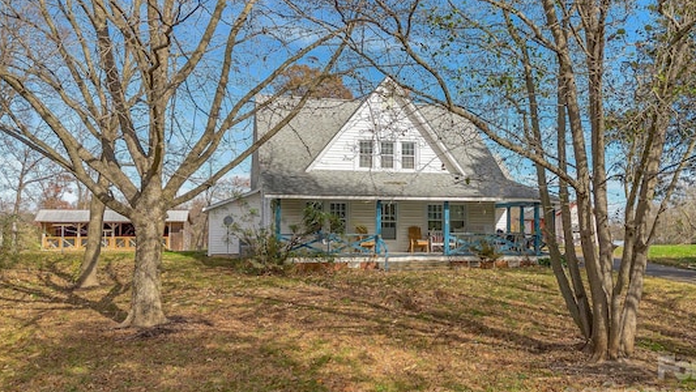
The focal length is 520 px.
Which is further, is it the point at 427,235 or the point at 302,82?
the point at 427,235

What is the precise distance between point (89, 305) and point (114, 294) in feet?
4.23

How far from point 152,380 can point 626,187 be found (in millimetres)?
6037

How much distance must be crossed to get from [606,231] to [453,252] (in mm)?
10456

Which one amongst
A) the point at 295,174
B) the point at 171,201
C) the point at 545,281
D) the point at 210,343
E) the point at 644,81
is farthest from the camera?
the point at 295,174

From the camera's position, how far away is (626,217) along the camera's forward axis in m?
6.18

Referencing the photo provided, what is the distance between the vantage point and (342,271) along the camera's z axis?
15.3 m

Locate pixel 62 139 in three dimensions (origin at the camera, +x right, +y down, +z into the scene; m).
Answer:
(-4.38, -0.87, 8.20)

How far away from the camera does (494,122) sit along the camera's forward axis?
6.15 meters

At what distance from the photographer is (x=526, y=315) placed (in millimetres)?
9266

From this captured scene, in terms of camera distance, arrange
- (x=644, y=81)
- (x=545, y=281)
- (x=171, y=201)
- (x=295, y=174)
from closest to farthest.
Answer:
1. (x=644, y=81)
2. (x=171, y=201)
3. (x=545, y=281)
4. (x=295, y=174)

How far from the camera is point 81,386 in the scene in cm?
571

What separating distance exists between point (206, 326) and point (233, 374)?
8.55ft

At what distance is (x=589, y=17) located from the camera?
234 inches

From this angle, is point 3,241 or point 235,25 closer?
point 235,25

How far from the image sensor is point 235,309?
32.6 ft

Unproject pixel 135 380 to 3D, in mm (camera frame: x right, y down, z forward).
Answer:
(-2347, 2045, 5864)

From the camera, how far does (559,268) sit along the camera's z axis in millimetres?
6651

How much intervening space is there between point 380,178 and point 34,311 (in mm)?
10726

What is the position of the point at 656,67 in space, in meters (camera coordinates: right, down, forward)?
(3.49, -1.46, 5.71)

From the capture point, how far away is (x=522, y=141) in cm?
616

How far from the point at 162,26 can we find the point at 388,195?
959 cm

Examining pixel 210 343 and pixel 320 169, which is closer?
pixel 210 343
